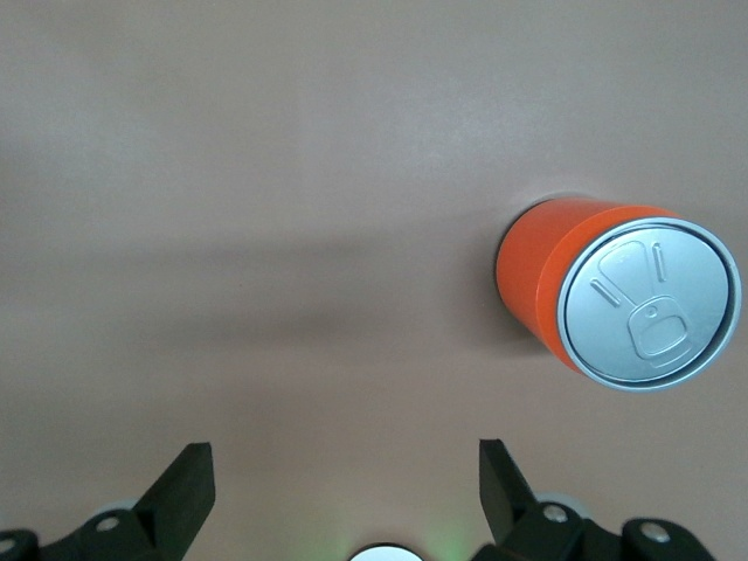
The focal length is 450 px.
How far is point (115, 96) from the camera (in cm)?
56.6
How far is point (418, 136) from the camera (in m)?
0.56
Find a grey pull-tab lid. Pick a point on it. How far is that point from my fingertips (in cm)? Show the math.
Where the fingertips would meet: pixel (347, 447), depth ≈ 16.4 cm
Grey pull-tab lid: pixel (650, 295), depth ≈ 40.5 cm
Ahead = object depth − fingertip depth = 40.5 − 16.4 = 24.1 cm
Right of the fingertips ≈ 25.8 cm
Down from the fingertips ≈ -4.8 cm
Total distance = √(ahead² + right² + down²) = √(24.1² + 25.8² + (-4.8)²) = 35.6 cm
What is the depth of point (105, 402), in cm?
66.3
